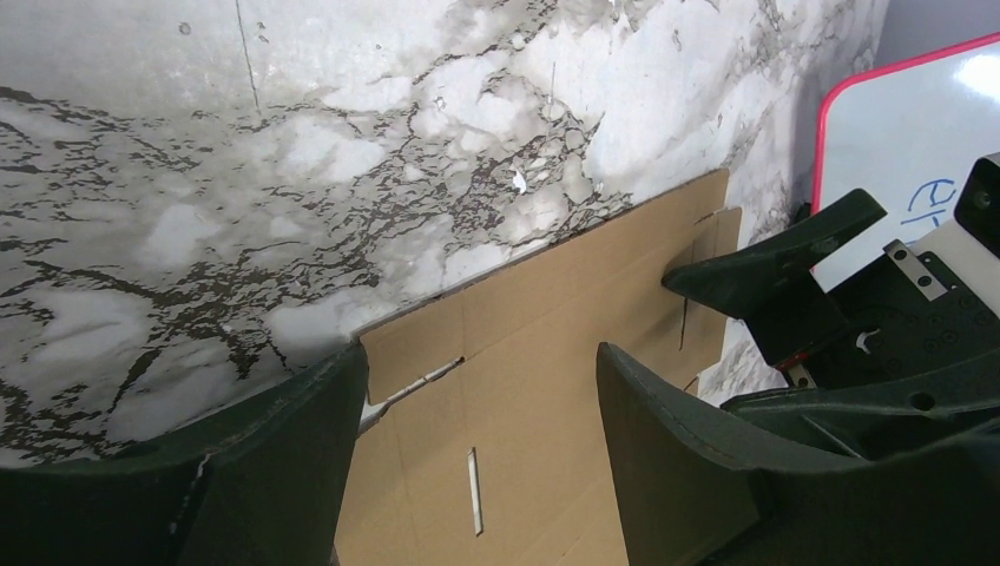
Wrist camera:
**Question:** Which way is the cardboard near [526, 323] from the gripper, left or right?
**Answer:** right

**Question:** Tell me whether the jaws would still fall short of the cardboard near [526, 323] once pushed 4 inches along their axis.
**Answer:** no

